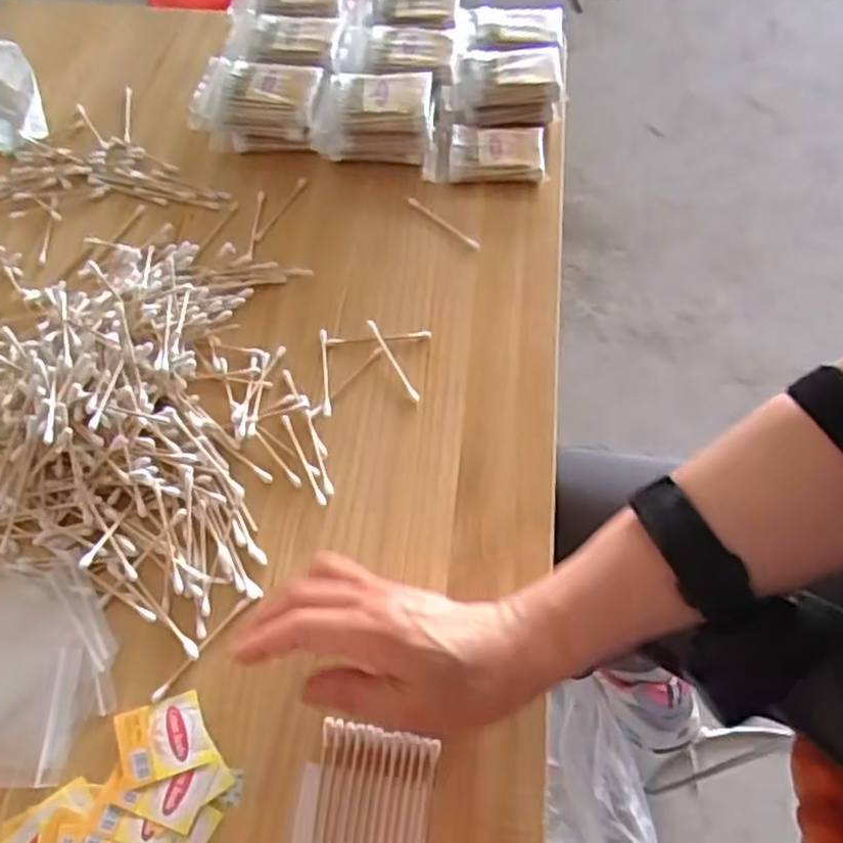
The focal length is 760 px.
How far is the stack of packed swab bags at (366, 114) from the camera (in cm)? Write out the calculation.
Edges: (314, 119), (434, 119)
True span ≈ 9.8 cm
Span in pixels = 434 - 314 = 120 px
Distance from the camera = focal length · true span / span in pixels = 760 · 9.8 / 120 = 62.1 cm
